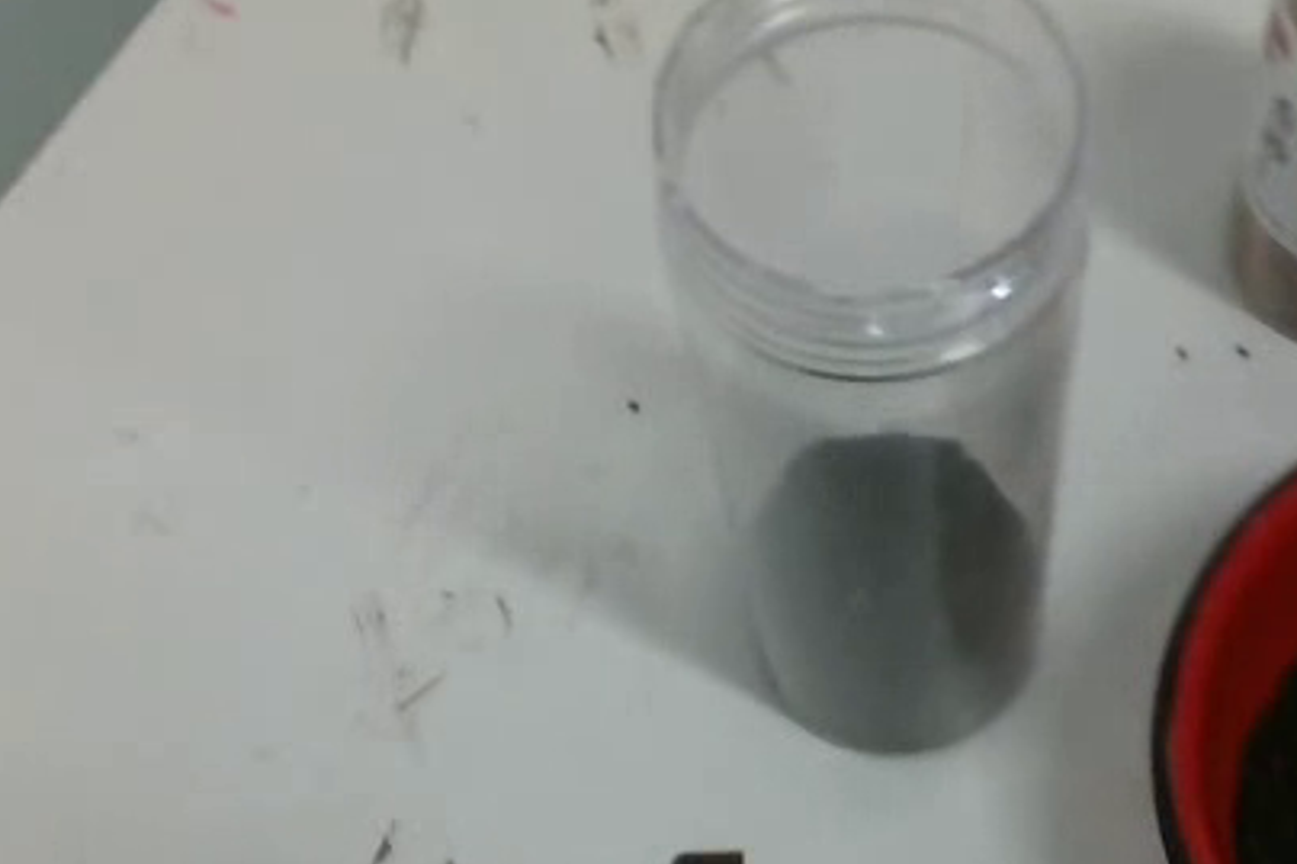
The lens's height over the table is 15.7 inches.
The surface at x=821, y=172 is 6.7 inches above the table.
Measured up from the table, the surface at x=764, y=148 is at 6.8 inches.
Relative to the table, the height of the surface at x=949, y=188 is 6.6 inches.
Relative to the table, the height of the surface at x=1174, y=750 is 2.4 inches.
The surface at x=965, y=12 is 7.0 inches above the table.
